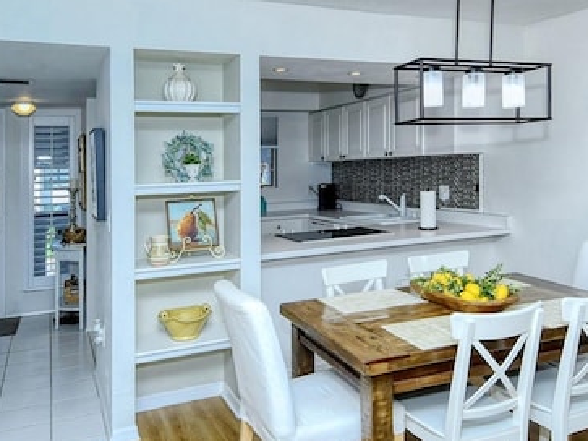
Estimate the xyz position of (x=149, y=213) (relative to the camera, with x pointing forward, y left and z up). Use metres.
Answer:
(3.60, 0.88, 0.05)

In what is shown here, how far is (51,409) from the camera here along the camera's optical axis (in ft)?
11.9

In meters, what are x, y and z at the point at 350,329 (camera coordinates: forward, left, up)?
(2.36, -0.24, -0.45)

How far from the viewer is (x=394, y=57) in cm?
361

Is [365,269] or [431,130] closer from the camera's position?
[365,269]

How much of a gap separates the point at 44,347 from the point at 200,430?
224 centimetres

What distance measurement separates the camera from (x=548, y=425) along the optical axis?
2.25 m

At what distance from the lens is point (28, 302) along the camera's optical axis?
233 inches

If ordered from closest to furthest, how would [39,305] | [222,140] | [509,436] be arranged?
[509,436] < [222,140] < [39,305]

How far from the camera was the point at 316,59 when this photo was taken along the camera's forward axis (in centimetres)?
346

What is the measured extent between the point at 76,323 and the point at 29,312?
64 centimetres

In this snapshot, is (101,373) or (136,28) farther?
(101,373)

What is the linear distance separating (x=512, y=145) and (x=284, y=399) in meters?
2.89

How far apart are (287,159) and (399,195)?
1597 mm

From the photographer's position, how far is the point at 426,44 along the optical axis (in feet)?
12.1

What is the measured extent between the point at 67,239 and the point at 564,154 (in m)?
4.34

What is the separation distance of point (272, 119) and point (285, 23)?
10.5 ft

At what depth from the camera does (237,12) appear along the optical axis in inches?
127

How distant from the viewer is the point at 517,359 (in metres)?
2.36

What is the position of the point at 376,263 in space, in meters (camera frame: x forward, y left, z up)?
(3.13, -0.46, -0.23)

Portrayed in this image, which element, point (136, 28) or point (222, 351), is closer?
point (136, 28)

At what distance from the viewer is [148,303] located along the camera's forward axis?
11.8ft

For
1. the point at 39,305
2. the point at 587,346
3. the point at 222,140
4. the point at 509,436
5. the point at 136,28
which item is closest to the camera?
the point at 509,436
